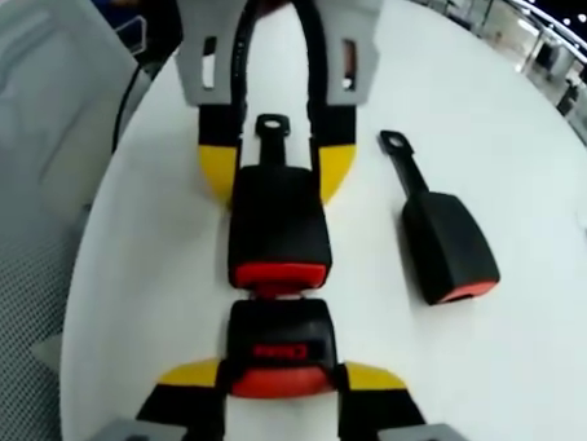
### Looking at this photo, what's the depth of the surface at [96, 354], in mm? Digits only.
106

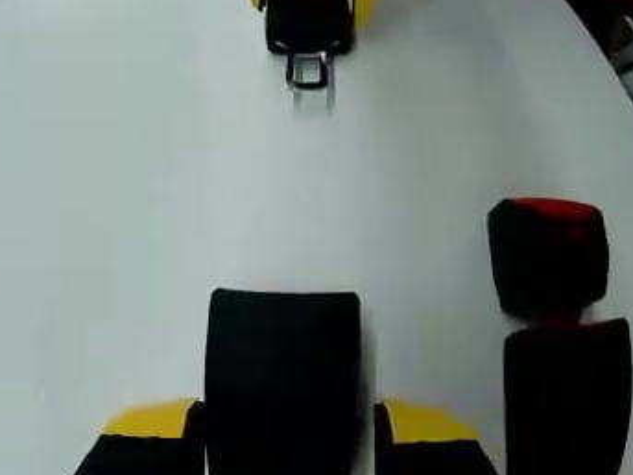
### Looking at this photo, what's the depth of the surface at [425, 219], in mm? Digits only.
166

